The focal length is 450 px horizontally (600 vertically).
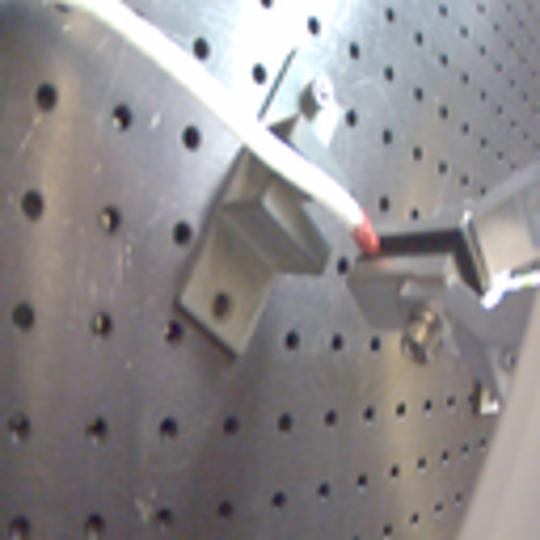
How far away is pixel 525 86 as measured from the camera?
313 millimetres

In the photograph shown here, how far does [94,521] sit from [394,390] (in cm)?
14.4

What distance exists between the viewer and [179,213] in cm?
14.3

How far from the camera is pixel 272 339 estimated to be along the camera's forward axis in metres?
0.17

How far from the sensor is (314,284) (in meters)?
0.18

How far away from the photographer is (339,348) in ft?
0.62

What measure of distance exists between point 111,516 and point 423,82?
0.21 m

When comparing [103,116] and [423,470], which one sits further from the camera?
[423,470]

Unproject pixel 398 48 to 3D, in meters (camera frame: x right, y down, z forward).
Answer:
(0.063, -0.086, 0.209)

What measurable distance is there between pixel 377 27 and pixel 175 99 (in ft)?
0.37

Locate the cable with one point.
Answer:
(276, 153)

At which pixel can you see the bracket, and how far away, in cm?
(251, 259), 15.5 cm

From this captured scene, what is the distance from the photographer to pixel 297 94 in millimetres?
167

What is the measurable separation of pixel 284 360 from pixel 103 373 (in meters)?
0.07

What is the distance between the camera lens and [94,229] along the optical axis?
12.6cm

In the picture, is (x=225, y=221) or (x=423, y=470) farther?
(x=423, y=470)

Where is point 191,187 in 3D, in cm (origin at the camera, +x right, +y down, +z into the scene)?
(-2.7, -2.1, 14.5)

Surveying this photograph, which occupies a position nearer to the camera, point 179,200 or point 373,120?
point 179,200

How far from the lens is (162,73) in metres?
0.14
